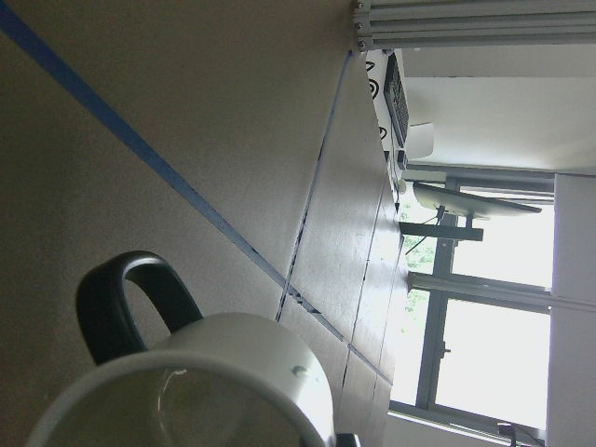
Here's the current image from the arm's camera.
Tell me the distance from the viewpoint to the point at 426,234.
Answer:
It's about 1.372 m away.
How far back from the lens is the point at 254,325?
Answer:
Its depth is about 0.153 m.
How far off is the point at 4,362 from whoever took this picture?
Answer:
That's 0.183 m.
